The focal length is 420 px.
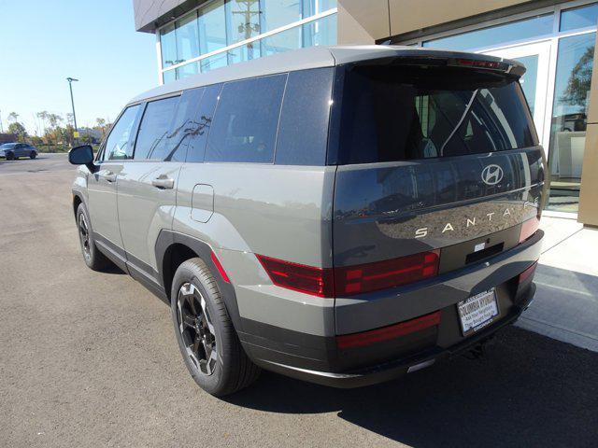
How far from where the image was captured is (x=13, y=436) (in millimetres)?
2299

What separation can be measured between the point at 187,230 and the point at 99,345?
58.3 inches

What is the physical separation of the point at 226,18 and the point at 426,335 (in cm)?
1392

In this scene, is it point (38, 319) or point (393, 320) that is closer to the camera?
point (393, 320)

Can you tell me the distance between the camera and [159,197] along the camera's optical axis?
293cm

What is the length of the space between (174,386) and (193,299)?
61 cm

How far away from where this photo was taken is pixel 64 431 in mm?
2334

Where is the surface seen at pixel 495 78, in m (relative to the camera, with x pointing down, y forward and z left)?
(-0.82, 2.39, -1.11)

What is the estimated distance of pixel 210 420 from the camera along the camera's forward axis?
2.40 m

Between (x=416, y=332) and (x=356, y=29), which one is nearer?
(x=416, y=332)

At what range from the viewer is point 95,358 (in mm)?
3090

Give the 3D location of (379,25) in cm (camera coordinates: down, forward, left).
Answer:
(-388, 823, -158)

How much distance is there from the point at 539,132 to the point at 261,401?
640cm

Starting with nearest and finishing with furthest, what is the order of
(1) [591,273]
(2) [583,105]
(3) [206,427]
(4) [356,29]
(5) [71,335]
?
(3) [206,427] < (5) [71,335] < (1) [591,273] < (2) [583,105] < (4) [356,29]

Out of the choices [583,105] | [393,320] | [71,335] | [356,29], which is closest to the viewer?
[393,320]

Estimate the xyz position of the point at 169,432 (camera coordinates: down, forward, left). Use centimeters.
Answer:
(114, 231, 71)

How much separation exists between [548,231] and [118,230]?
5534mm

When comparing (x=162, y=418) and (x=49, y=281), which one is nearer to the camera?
(x=162, y=418)

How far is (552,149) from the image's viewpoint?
6.88 metres

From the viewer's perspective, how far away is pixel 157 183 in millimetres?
2920

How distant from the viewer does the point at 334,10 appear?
9.70 m

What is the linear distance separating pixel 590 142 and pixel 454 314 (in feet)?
17.3

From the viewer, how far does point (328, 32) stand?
10016 millimetres
